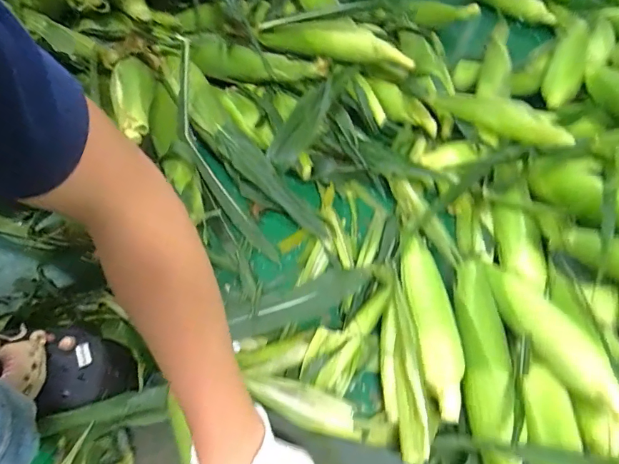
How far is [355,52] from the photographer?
2.116ft

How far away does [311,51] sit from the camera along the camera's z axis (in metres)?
0.652

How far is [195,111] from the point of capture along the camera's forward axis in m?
0.602

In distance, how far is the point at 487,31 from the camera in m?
0.837

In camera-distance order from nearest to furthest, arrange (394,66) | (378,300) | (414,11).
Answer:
(378,300), (394,66), (414,11)

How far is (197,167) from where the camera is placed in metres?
0.586

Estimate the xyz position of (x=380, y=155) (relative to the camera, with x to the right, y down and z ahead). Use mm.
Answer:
(107, -116, 627)

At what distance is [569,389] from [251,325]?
1.159ft

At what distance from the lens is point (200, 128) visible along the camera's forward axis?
1.972 feet

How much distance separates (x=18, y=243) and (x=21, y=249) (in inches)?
0.50

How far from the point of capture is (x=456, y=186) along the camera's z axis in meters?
0.643

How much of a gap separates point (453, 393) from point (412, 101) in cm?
44.3

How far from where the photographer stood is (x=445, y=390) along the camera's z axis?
1.549 feet

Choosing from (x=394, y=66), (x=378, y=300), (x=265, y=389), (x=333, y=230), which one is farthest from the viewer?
(x=394, y=66)

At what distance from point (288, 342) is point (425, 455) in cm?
17.9

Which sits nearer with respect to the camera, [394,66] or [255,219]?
[255,219]

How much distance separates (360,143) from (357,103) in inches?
3.09

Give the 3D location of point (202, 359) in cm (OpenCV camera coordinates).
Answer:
(-7.6, 9.1, 30.4)

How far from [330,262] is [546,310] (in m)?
0.262

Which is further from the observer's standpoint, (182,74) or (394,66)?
(394,66)

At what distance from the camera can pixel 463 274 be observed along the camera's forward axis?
1.753 feet

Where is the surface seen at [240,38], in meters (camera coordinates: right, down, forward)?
(-0.112, -0.312, 0.663)
